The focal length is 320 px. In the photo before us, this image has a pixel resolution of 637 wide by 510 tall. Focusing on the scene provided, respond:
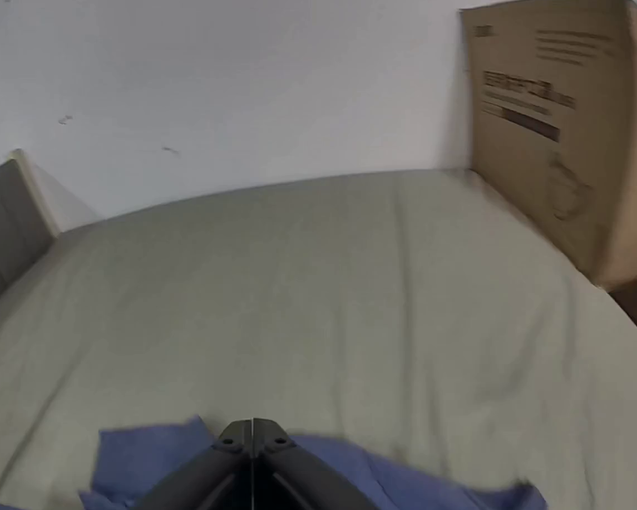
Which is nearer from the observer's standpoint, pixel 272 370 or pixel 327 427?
pixel 327 427

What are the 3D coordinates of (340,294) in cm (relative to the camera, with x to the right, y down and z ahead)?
(3.4, 5.9, 48.0)

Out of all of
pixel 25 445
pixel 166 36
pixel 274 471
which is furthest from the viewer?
pixel 166 36

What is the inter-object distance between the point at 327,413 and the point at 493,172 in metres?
0.81

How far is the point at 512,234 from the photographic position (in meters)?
0.59

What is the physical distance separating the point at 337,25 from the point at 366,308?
2.451 ft

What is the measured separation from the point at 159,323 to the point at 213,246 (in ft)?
0.78

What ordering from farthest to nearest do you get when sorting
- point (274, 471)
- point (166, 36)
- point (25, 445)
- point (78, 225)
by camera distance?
point (78, 225), point (166, 36), point (25, 445), point (274, 471)

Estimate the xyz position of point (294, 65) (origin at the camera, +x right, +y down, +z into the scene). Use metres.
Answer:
(-0.041, -0.521, 0.780)

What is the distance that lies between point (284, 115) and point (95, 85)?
59.2cm

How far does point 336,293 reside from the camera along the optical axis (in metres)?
0.48

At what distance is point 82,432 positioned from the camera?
279 millimetres

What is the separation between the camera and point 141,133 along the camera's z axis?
2.705ft

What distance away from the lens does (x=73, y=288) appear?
1.873 feet

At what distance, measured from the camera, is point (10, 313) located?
20.36 inches

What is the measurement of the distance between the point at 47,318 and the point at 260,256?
0.48m

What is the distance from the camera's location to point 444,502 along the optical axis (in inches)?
8.20

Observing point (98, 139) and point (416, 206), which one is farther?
point (98, 139)

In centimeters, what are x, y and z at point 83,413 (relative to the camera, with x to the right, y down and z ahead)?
(-30.9, 21.1, 30.3)

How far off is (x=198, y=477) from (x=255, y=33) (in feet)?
3.08

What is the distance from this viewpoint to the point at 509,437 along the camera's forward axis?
0.868ft

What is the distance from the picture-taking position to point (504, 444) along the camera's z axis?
25.9 centimetres

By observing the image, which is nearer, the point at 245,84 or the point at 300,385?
the point at 300,385
